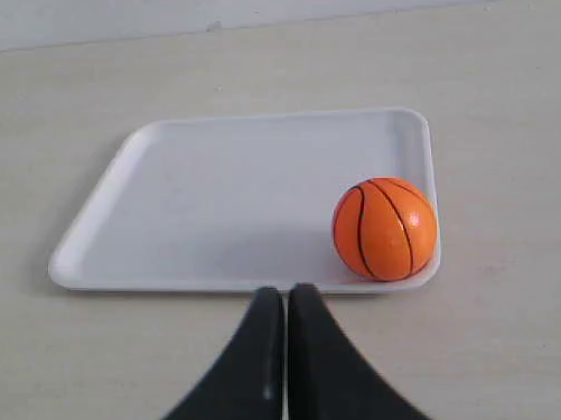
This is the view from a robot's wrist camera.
Can you estimate how wide the orange ball actually is in inches? Roughly is fine. Number only.
=> 2
distance from camera to the white tray in inches? Roughly is fine. Number only.
=> 17
What's the depth to the orange ball in inches? Roughly is fine. Number only.
=> 12
Distance from the orange ball seen at (386, 229) to the white tray seen at (218, 202) in inches? Roughly is fine. Number only.
=> 6
